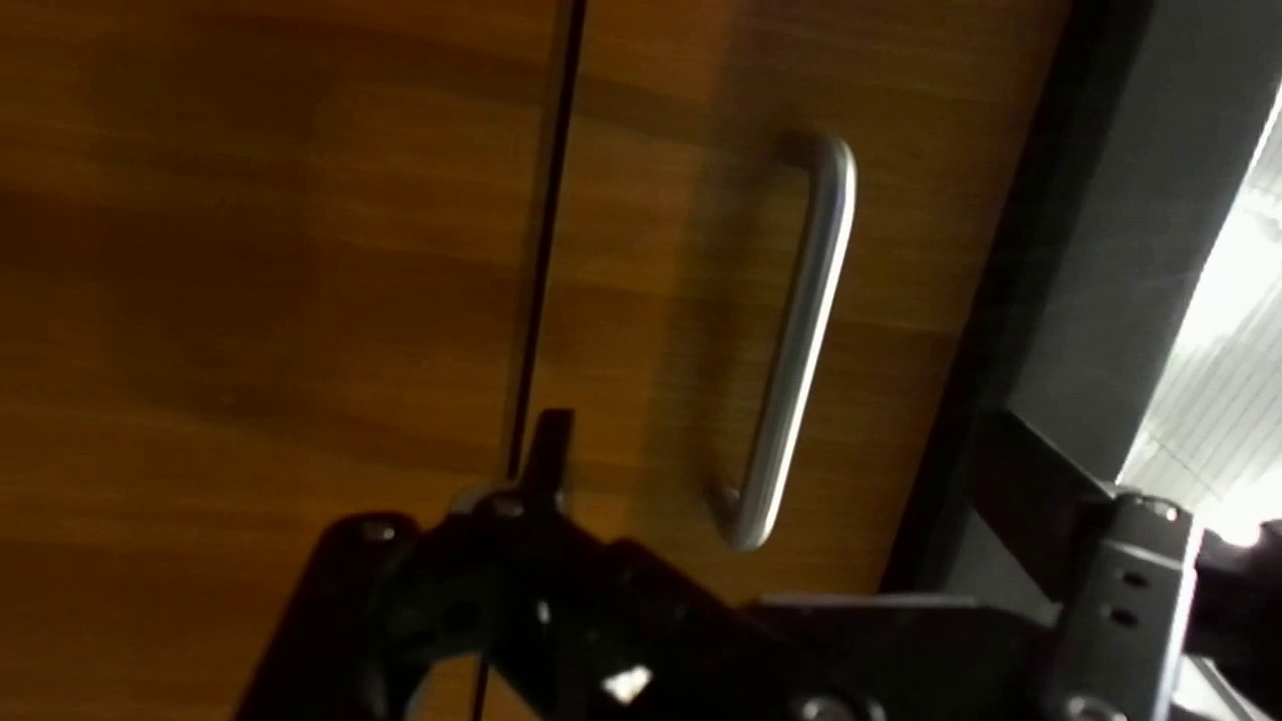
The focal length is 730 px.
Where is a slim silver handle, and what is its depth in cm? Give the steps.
Pixel: (745, 509)
Opposite edges: (744, 550), (828, 136)
Size in the image = sqrt((828 - 744)^2 + (550 - 136)^2) = 422 px
Actual size: about 9.9 cm
Distance from the camera = focal length * actual size / size in the image = 730 * 9.9 / 422 = 17.1 cm
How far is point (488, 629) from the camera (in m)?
0.12
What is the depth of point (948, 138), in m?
0.18
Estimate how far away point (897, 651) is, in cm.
8.8
